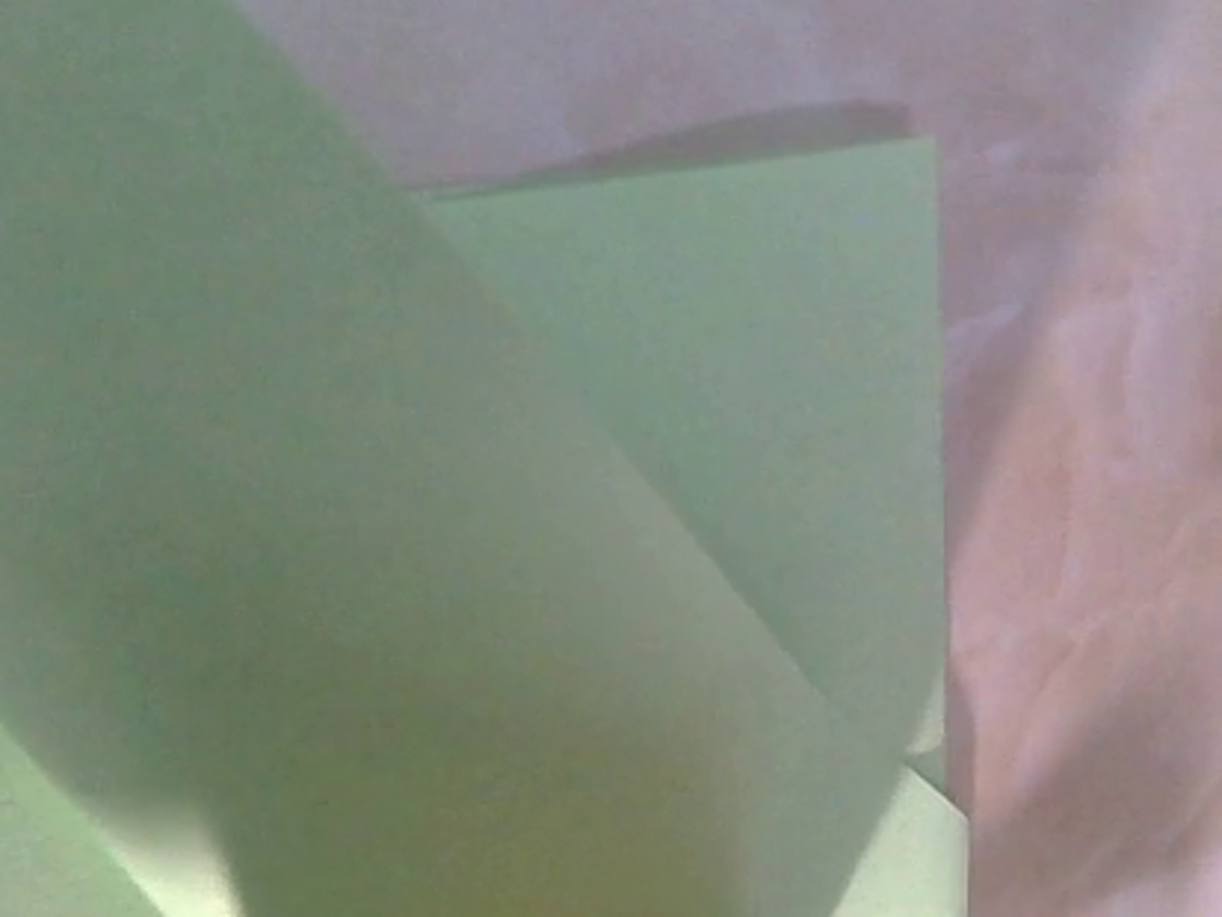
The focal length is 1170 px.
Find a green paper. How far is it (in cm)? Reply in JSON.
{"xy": [179, 427], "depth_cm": 5.6}
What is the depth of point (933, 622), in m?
0.098
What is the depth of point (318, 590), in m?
0.063
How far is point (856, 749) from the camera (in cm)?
9.5
